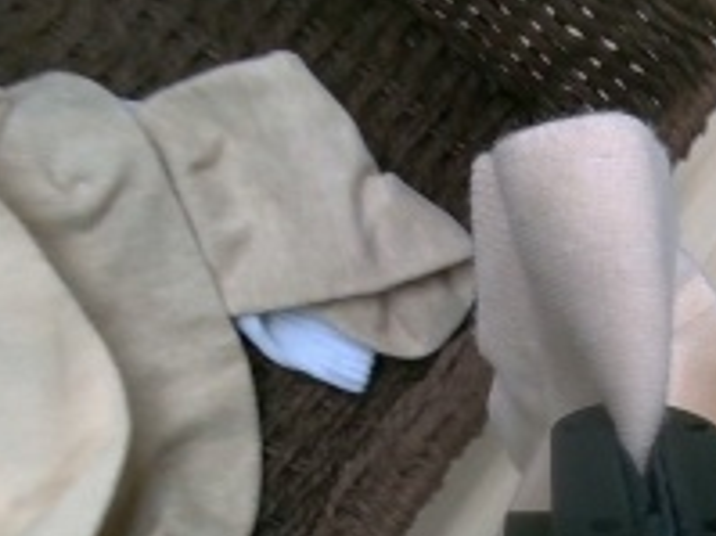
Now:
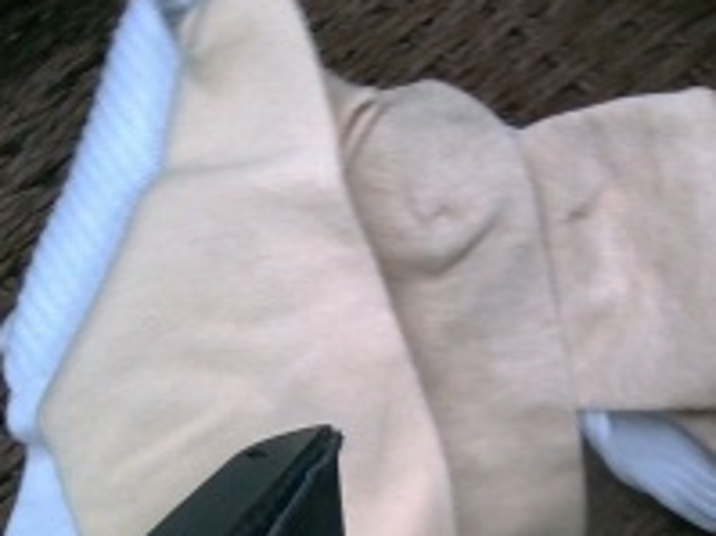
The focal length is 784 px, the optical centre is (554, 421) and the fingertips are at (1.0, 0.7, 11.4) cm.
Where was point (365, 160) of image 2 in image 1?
[3, 146]
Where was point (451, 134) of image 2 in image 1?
[73, 117]
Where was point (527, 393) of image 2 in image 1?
[186, 309]
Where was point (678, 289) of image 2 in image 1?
[289, 213]
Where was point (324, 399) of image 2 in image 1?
[7, 335]
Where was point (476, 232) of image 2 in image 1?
[109, 191]
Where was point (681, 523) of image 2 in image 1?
[334, 390]
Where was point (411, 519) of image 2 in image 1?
[95, 415]
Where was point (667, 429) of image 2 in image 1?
[309, 320]
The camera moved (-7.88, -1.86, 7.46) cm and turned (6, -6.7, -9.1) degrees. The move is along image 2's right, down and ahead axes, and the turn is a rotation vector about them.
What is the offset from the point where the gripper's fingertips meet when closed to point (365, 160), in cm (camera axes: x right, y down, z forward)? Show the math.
In image 1: (3, 146)
Lens distortion: small
Without the rotation = (3, 146) rotated by (-6, 6.7, 9.1) degrees = (183, 182)
Shift in x = 183 - 365 = -182 px
Pixels from centre = 183 - 554 = -371 px
Depth = (focal length × move right - pixels from centre × move ahead) / shift = (784 × (-7.88) - (-371) × 7.46) / (-182) = (-6177.92 - (-2767.66)) / (-182) = -3410.26 / (-182) = 18.7 cm
Right of the camera = (x - centre x) × depth / focal length = (365 - 554) × 18.7 / 784 = -4.5 cm
Down from the camera = (y - centre y) × depth / focal length = (160 - 421) × 18.7 / 784 = -6.2 cm
From the fingertips = (right, down, depth) - fingertips = (-4.5, -6.2, 18.7) - (1.0, 0.7, 11.4) = (-5.5, -6.9, 7.3) cm
Between the fingers? no
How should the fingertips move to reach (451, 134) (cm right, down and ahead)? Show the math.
In image 1: (73, 117)
Lens distortion: small
Without the rotation = (73, 117) rotated by (-6, 6.7, 9.1) degrees = (247, 164)
Shift in x = 247 - 451 = -204 px
Pixels from centre = 247 - 554 = -307 px
Depth = (focal length × move right - pixels from centre × move ahead) / shift = (784 × (-7.88) - (-307) × 7.46) / (-204) = (-6177.92 - (-2290.22)) / (-204) = -3887.7 / (-204) = 19.1 cm
Right of the camera = (x - centre x) × depth / focal length = (451 - 554) × 19.1 / 784 = -2.5 cm
Down from the camera = (y - centre y) × depth / focal length = (134 - 421) × 19.1 / 784 = -7.0 cm
From the fingertips = (right, down, depth) - fingertips = (-2.5, -7.0, 19.1) - (1.0, 0.7, 11.4) = (-3.5, -7.7, 7.7) cm
Between the fingers? no
